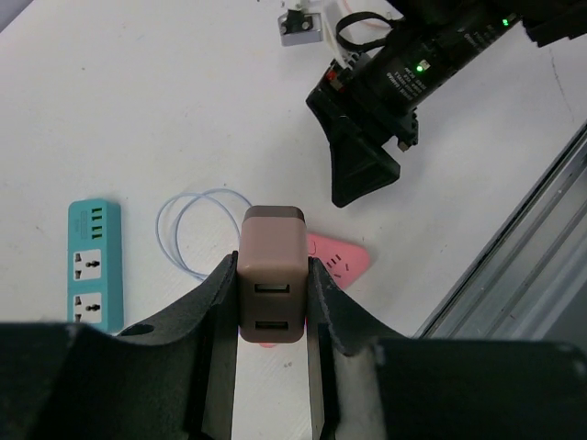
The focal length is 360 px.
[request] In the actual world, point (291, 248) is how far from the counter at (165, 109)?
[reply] about 40.7 centimeters
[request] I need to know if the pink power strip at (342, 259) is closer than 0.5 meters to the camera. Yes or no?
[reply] yes
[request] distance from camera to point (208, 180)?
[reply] about 44.9 centimeters
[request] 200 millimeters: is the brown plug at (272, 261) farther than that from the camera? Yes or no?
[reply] no
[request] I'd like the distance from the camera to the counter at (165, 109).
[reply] about 47.1 centimeters
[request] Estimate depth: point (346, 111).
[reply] about 28.6 centimeters
